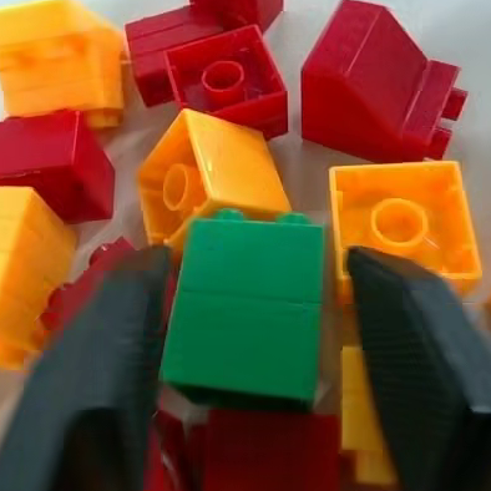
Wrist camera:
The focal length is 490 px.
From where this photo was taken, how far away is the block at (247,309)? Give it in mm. 97 millimetres.
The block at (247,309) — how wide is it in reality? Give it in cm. 2.9 centimetres.
